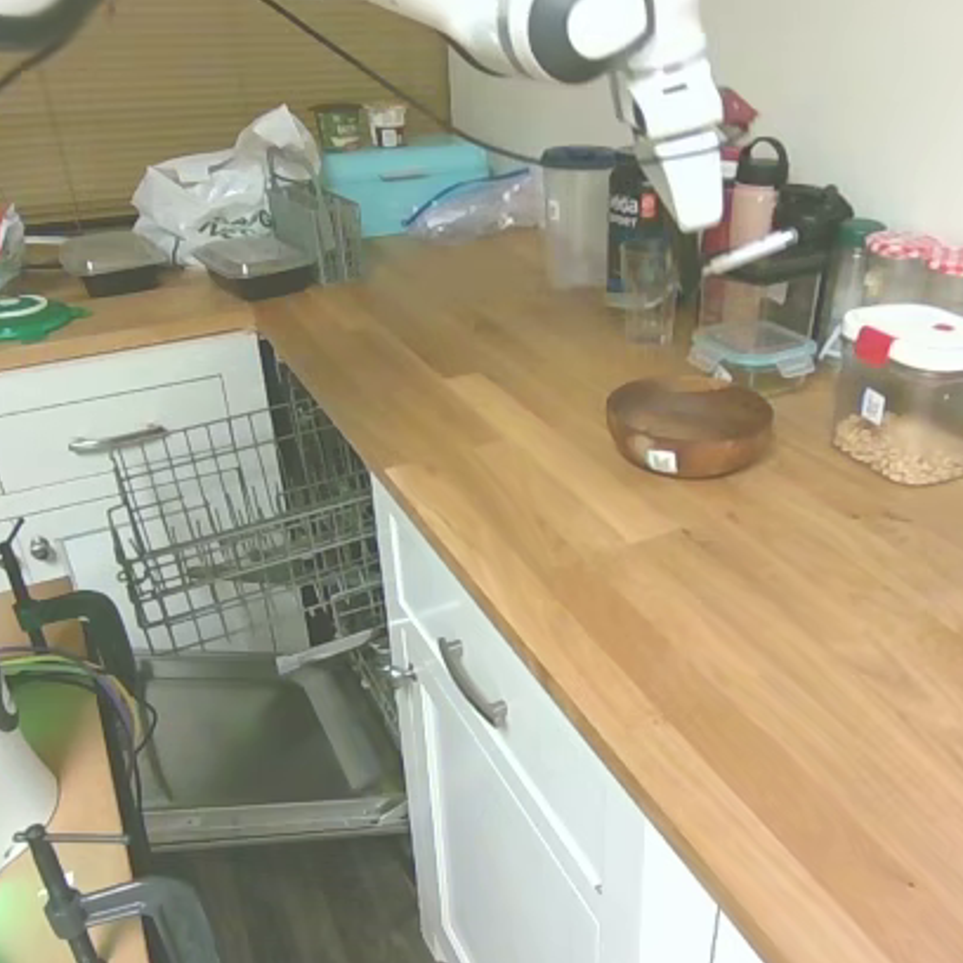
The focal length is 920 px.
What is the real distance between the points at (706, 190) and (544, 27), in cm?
18.2
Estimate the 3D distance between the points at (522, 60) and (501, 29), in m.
0.027
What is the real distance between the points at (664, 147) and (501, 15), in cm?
16.0
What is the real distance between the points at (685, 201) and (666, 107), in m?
0.075
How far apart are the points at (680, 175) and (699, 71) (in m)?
0.083
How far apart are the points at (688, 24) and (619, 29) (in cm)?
8.2
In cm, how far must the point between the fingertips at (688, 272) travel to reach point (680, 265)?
1.9
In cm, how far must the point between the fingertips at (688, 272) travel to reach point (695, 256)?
2.4
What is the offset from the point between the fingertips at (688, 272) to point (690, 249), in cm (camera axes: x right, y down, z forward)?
-0.2, -1.6, -2.7
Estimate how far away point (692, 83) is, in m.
0.733
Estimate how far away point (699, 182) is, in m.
0.753
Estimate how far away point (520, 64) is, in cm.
72.7
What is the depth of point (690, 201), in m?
0.760
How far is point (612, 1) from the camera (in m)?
0.684
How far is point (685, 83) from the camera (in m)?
0.734
